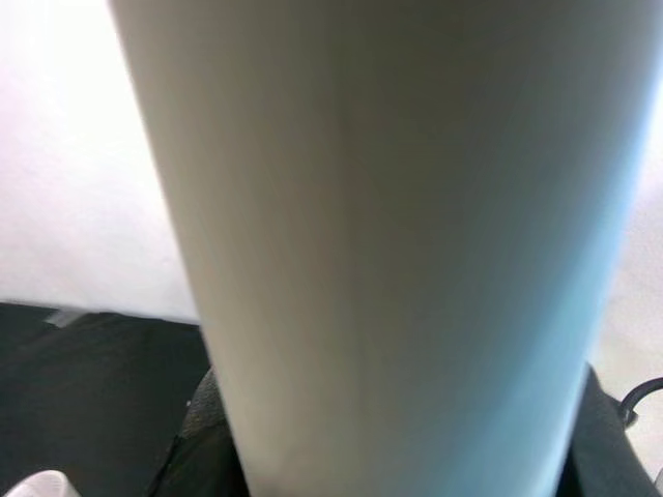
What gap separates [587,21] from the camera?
3.87 inches

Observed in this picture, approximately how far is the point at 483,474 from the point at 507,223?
0.132ft

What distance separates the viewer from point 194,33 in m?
0.055

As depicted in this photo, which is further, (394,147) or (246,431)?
(246,431)

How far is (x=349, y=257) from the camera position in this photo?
47mm

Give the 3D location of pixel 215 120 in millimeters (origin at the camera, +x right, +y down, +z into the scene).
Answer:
(-14, -14, 47)

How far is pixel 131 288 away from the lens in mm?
625

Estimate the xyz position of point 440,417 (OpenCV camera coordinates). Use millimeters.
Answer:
(14, 23, 56)

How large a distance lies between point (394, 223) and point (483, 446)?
0.124 feet

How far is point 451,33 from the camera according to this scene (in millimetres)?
39

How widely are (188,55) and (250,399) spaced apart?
0.048m

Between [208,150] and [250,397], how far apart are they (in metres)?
0.036

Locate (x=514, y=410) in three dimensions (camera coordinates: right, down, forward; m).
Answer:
(0.025, 0.023, 0.059)

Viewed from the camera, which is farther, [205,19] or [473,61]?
[205,19]

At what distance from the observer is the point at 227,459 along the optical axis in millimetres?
63

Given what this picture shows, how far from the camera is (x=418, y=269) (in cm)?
4.8

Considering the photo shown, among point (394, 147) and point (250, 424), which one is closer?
point (394, 147)

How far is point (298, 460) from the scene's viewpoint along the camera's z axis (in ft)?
0.199

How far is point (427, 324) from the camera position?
0.170 feet

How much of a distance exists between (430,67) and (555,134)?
0.016m

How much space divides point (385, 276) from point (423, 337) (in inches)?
0.40
